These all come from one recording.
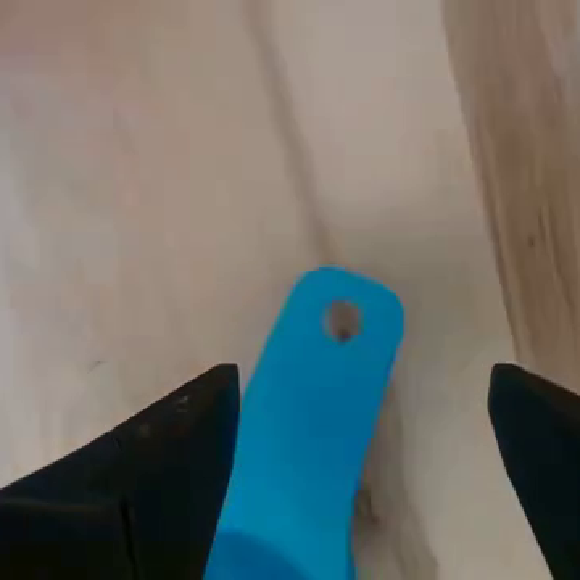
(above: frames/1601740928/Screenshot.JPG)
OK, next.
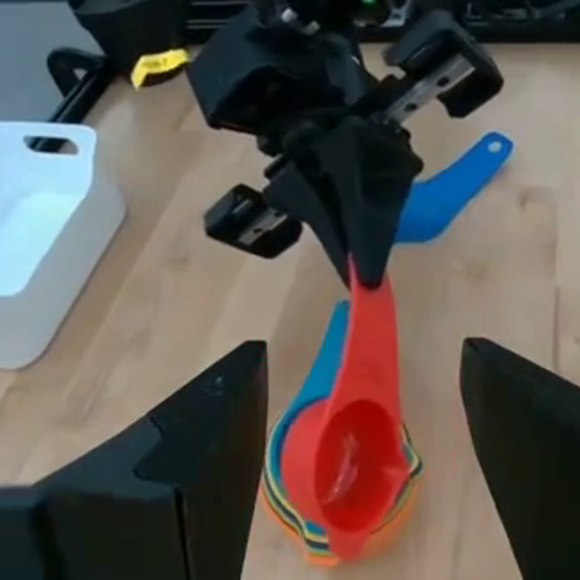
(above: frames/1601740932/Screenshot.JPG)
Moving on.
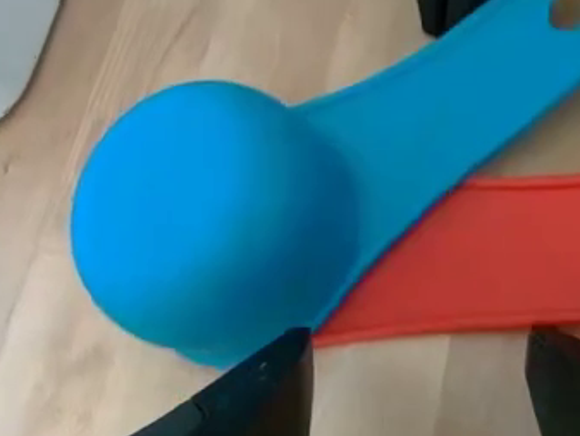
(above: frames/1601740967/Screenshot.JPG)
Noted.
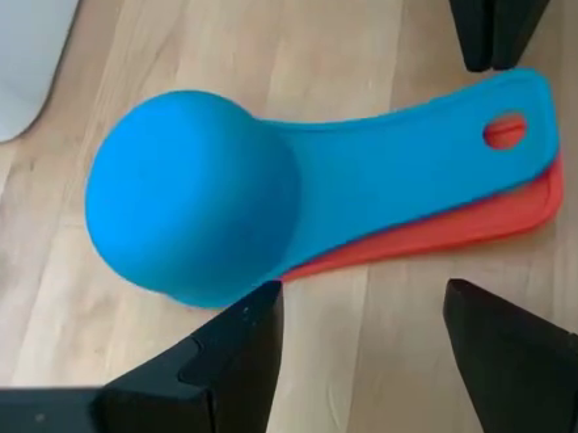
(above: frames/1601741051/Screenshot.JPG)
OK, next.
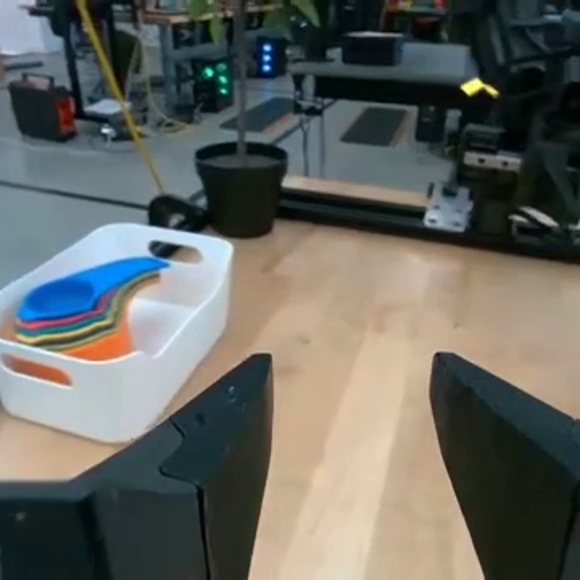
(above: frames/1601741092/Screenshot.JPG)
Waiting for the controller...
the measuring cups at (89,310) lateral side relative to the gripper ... left
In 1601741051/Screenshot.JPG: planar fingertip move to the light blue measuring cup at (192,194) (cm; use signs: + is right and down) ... (-5, -3)
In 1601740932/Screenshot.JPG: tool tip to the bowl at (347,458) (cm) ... 19
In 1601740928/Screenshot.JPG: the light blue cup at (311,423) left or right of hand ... left
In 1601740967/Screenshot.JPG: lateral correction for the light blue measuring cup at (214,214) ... left
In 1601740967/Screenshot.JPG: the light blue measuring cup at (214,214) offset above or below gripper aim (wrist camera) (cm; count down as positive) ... -3
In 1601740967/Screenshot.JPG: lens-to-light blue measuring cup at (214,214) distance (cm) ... 11
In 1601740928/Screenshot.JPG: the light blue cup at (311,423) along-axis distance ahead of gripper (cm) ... 1
